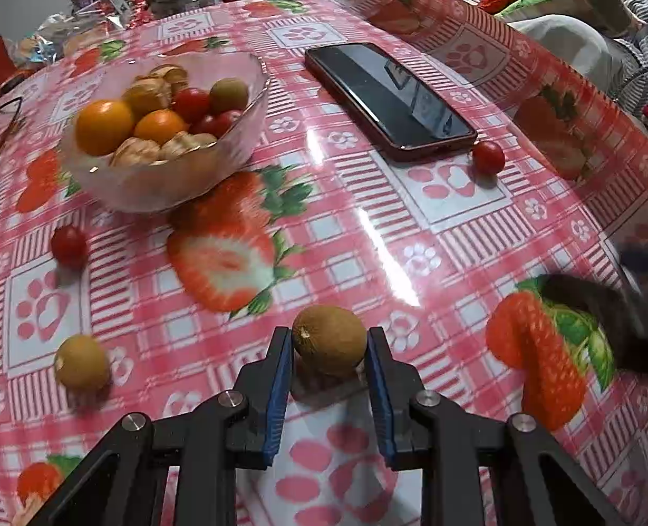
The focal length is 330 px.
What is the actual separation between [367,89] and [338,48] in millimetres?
78

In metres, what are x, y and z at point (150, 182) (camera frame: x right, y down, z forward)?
(-0.078, -0.036, 0.128)

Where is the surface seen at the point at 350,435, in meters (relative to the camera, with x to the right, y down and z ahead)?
(0.010, 0.066, 0.111)

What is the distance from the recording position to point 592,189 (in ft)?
0.57

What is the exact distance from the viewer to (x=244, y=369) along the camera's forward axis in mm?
95

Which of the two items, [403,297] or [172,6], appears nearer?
[403,297]

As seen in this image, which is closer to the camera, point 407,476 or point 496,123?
point 407,476

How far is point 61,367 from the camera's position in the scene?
0.305 ft

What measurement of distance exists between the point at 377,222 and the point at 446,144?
0.08m

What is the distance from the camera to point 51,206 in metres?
0.16

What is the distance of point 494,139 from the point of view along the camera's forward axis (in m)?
0.20

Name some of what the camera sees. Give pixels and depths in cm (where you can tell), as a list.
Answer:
- kiwi (330, 341): 10.4 cm
- glass bowl (241, 145)

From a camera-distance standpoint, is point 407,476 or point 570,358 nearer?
point 407,476

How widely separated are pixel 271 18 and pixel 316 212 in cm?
32.3

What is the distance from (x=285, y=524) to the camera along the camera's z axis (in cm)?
9.1

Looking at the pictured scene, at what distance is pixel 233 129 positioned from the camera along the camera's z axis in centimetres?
13.2

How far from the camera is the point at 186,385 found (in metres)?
0.12

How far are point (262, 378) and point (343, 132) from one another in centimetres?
16.2
